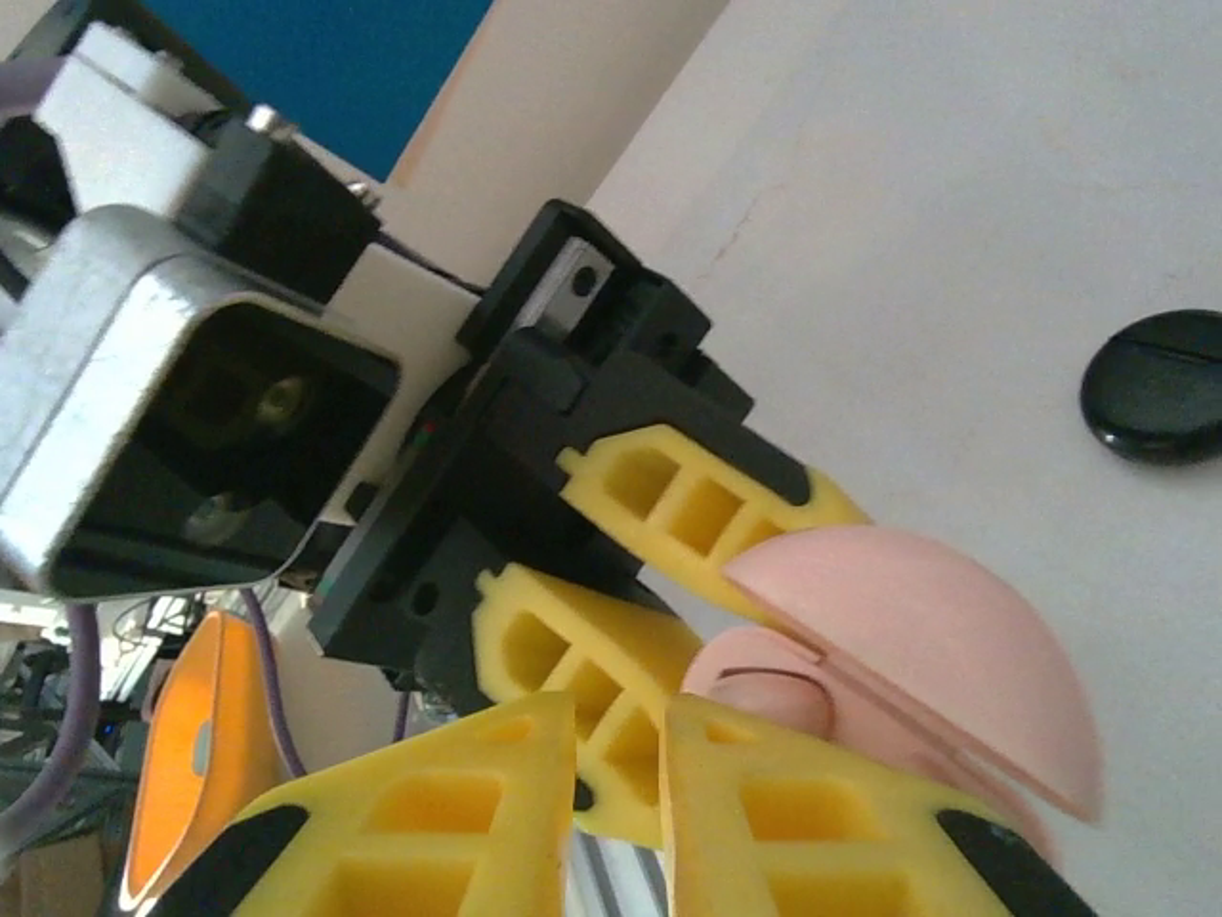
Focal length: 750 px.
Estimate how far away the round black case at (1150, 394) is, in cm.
24.0
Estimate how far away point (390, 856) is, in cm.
5.8
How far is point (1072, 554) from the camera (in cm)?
24.1
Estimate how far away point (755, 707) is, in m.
0.098
